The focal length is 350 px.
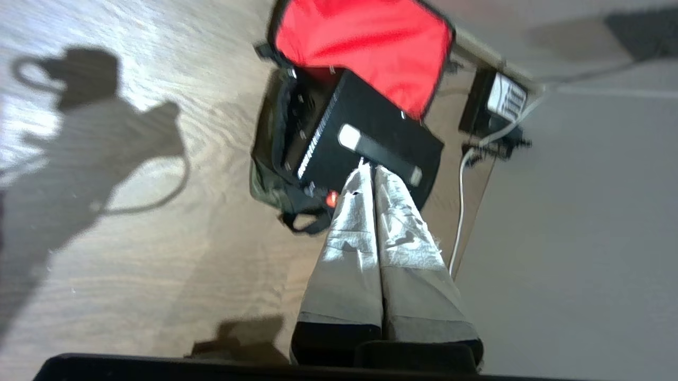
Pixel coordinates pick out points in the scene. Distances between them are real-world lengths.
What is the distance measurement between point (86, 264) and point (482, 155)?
0.956 m

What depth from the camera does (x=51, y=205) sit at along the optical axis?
456 millimetres

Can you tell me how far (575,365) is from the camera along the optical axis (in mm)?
790

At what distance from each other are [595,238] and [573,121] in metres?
0.283

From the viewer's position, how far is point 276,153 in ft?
1.721

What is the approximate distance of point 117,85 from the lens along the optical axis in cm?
46.7

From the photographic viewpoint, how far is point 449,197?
97.2 centimetres

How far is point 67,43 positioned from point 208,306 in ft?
1.503

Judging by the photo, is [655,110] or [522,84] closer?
[655,110]

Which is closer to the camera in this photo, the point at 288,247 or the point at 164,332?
the point at 164,332

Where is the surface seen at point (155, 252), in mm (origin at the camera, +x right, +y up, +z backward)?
(-301, -94, -550)

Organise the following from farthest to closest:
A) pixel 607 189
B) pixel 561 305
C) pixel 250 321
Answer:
pixel 561 305
pixel 607 189
pixel 250 321

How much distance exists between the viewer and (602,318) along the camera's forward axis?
75.2 centimetres

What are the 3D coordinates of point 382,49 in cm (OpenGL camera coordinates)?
(7.4, 25.8, -60.6)

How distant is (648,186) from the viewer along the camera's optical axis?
2.297ft

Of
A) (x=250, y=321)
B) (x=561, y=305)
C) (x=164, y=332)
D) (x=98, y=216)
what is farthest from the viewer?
(x=561, y=305)

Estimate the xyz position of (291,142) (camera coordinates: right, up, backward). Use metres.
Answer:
(-0.076, 0.079, -0.518)

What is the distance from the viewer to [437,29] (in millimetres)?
641

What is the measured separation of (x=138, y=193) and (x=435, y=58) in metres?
0.572

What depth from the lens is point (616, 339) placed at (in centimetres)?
72.8

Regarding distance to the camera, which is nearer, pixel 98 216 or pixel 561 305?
pixel 98 216

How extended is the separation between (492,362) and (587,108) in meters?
0.715

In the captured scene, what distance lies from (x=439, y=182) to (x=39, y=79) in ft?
2.697
